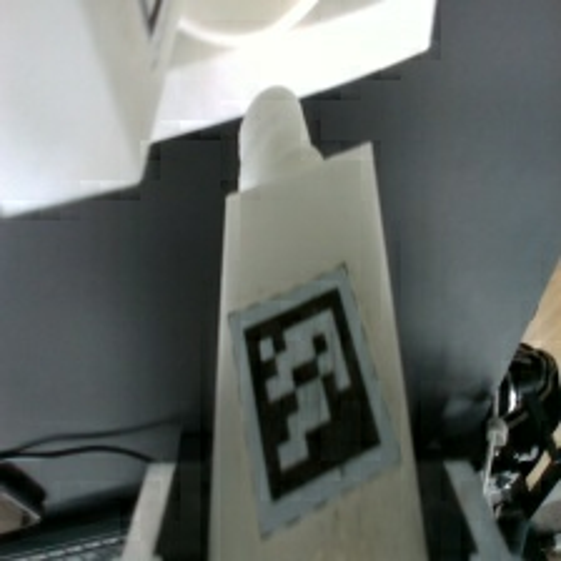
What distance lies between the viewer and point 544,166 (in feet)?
0.89

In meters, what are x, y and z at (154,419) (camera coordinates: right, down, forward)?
(-0.124, 0.077, 0.376)

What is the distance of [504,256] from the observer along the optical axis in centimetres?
31.9

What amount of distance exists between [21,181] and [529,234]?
33.1 cm

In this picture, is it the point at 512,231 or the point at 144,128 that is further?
the point at 512,231

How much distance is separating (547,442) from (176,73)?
0.55 metres

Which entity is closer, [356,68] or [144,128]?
[144,128]

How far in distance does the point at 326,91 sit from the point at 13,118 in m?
0.16

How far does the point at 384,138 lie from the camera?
23.6 centimetres

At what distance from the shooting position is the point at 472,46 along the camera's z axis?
21.2cm

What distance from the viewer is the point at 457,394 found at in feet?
1.45

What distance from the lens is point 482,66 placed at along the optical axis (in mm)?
219

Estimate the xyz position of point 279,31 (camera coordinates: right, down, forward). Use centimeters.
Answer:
(-0.2, -5.5, 15.8)

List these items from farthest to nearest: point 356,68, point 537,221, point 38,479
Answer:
point 38,479 → point 537,221 → point 356,68

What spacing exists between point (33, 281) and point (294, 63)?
200 mm

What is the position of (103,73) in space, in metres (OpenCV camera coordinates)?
(-0.038, -0.024, 0.084)

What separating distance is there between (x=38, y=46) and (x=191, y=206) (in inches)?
6.56

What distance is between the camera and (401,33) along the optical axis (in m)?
0.17

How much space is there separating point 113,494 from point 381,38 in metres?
0.42

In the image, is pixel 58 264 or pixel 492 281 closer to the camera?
pixel 58 264

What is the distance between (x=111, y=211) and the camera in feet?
0.78

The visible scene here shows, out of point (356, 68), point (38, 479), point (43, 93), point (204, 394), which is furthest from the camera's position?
point (38, 479)

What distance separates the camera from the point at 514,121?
0.24 metres
